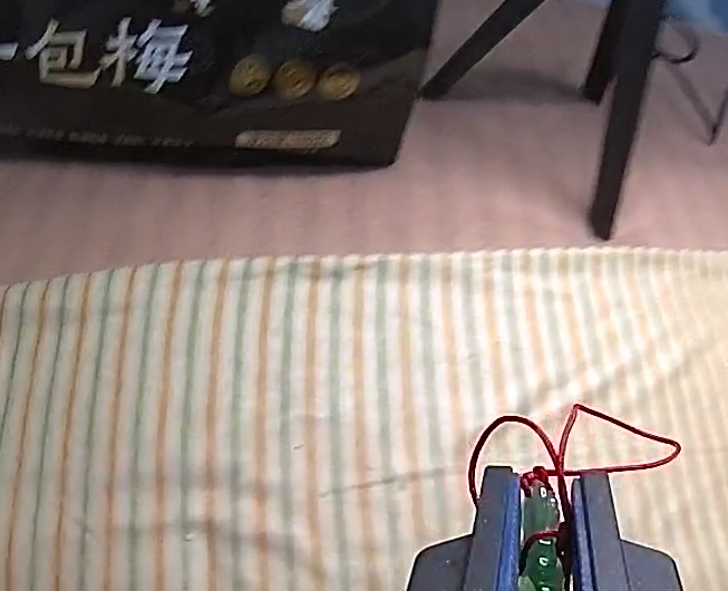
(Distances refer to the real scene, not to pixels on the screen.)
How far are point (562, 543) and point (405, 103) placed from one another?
234mm

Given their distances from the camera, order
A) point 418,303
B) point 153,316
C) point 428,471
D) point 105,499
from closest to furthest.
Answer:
point 105,499 → point 428,471 → point 153,316 → point 418,303

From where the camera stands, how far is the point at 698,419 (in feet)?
0.89

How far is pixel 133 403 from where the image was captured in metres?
0.24

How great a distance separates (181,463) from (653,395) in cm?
19.6

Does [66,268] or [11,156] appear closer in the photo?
[66,268]

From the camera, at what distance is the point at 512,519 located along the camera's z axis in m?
0.10

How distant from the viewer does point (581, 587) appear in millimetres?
85

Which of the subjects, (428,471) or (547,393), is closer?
(428,471)

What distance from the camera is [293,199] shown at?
318 mm

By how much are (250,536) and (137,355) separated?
82mm

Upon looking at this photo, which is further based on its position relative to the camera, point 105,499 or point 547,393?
point 547,393

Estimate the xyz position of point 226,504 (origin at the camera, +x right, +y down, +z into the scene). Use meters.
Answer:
(-0.050, 0.071, 0.230)

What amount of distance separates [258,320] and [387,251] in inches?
2.72

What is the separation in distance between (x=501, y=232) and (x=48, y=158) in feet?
0.74

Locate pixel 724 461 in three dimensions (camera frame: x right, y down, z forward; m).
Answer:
(0.152, 0.072, 0.261)

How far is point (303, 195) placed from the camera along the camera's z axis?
321 millimetres

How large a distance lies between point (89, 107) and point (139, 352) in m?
0.12

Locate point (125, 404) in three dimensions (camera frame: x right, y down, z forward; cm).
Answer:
(-9.1, 3.9, 24.4)

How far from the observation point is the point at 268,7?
27.4cm

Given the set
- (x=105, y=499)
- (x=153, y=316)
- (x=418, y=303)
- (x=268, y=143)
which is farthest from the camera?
(x=268, y=143)

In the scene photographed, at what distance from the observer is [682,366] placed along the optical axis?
287 millimetres

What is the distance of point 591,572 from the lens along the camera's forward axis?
8.7 cm
